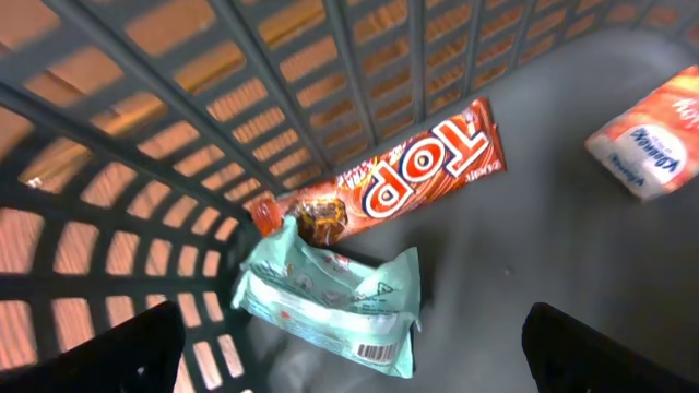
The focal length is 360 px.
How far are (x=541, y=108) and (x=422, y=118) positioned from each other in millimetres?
89

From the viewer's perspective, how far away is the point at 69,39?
0.106 m

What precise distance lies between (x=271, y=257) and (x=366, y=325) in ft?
0.223

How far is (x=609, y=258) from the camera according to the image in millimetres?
222

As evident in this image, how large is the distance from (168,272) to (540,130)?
0.256 meters

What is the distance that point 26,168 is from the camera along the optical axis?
5.00 inches

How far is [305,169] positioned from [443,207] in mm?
98

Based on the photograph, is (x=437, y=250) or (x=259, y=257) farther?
(x=437, y=250)

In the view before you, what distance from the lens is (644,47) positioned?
0.252 m

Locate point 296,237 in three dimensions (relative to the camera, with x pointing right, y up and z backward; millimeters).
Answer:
(-35, -25, -220)

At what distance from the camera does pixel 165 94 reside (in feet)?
0.451

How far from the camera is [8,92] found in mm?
109

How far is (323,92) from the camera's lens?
179mm

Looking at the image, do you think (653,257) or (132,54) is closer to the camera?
(132,54)

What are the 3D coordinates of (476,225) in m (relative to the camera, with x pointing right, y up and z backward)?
(0.083, -0.019, -0.238)

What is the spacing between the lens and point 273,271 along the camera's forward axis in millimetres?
209

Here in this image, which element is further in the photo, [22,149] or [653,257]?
[653,257]

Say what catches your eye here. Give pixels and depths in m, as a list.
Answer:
- mint-green packet [327,300]: 0.203 m
- orange TOP bar [415,174]: 0.230 m
- small orange-and-white pouch [650,147]: 0.217 m
